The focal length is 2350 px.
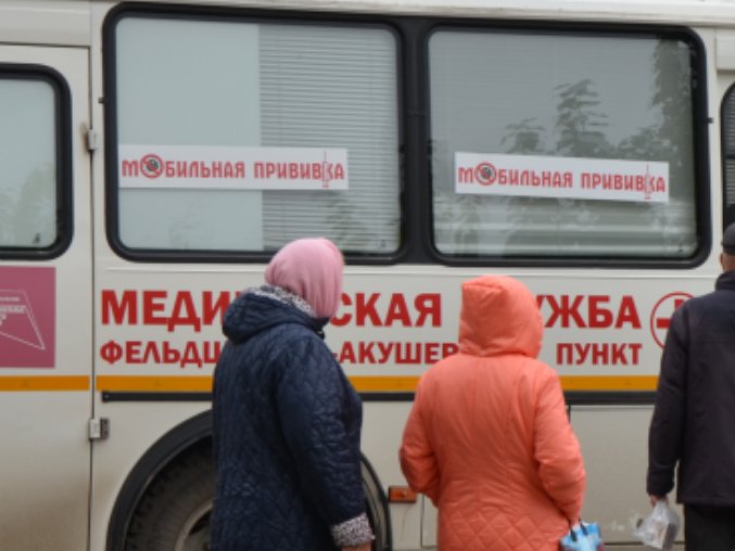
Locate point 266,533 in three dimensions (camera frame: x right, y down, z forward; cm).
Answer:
(-28, 72, 661)

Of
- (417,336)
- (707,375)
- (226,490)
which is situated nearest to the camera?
(226,490)

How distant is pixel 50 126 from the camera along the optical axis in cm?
914

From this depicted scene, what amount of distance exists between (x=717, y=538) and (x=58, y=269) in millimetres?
2770

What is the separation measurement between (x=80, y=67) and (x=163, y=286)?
0.90 metres

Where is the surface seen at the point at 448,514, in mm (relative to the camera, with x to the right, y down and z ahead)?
(237, 699, 6854)

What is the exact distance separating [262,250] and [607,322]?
1475 millimetres

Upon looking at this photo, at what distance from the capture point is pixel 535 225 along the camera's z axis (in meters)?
9.71

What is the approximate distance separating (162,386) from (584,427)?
175cm

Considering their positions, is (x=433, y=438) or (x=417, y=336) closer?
(x=433, y=438)

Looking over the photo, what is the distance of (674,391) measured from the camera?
318 inches

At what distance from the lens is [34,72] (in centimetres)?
913

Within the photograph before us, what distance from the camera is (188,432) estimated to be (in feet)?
30.0

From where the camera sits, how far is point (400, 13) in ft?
31.6

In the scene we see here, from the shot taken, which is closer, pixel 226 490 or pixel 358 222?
pixel 226 490

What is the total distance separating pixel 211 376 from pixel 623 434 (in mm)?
1733

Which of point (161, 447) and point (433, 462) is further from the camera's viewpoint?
point (161, 447)

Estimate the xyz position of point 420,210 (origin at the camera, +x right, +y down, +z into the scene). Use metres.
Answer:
(0.22, -0.26, 9.55)

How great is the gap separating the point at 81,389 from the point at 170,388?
347 millimetres

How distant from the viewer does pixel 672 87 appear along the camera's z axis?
9.94m

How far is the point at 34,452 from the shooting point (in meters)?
9.02

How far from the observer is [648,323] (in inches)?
383

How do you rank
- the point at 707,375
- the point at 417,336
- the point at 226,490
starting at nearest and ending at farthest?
the point at 226,490 → the point at 707,375 → the point at 417,336
